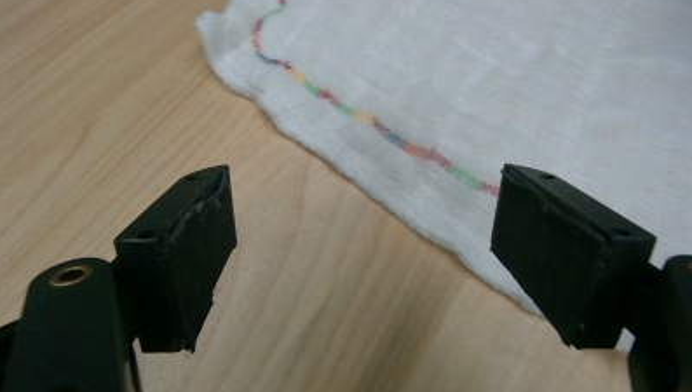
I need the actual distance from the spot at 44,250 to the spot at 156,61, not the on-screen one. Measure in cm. Just about 10.6 cm.
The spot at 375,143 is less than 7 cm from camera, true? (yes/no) no
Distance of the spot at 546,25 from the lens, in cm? Around 19.8 cm.
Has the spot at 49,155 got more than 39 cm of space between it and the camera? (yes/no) no
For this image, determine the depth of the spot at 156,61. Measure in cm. Roughly 19.6 cm.
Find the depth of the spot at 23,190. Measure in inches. The depth is 6.4 in.
